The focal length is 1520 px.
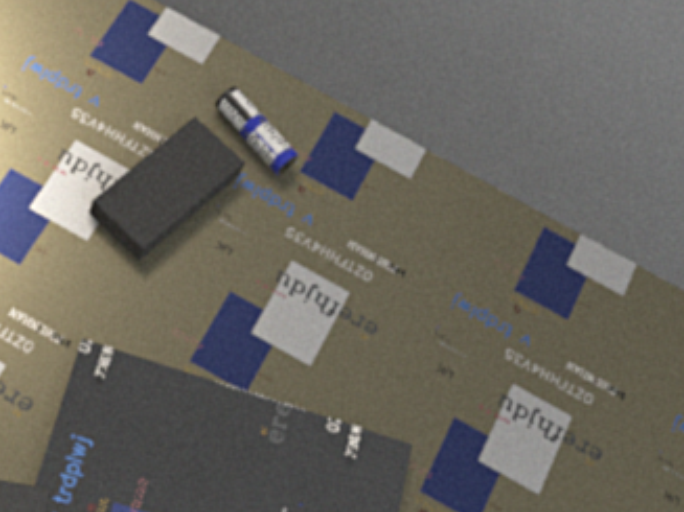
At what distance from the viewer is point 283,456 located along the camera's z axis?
0.996 metres

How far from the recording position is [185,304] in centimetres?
103.7

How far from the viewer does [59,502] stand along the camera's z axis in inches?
36.95

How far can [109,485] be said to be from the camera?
37.51 inches

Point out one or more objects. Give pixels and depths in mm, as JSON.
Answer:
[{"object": "battery", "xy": [256, 130], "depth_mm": 1094}, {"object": "book", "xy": [220, 506], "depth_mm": 968}]

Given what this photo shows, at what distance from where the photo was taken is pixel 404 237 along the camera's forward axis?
1.111 m

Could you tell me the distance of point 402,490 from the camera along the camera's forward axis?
3.311 ft
